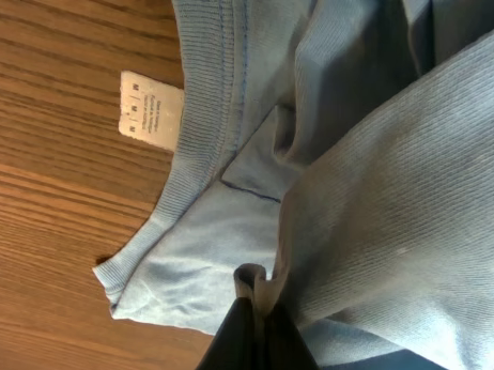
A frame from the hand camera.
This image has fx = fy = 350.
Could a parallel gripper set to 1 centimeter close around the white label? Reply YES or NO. NO.
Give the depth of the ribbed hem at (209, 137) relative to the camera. 13.0 centimeters.
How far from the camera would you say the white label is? 12.6 centimeters.
